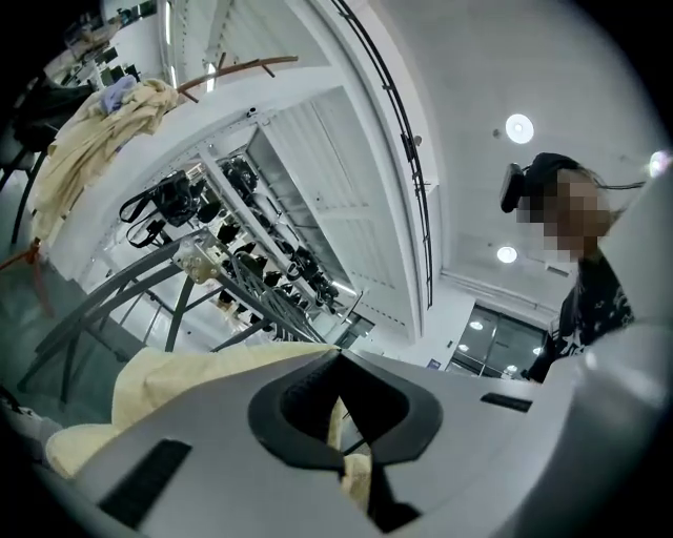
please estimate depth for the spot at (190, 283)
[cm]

25.1 centimetres

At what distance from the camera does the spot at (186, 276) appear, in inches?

9.8 inches

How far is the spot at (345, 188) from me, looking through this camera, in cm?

225.8 centimetres

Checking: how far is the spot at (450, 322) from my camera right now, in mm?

4105 millimetres

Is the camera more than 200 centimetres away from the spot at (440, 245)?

Yep

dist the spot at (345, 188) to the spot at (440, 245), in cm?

361.8 centimetres

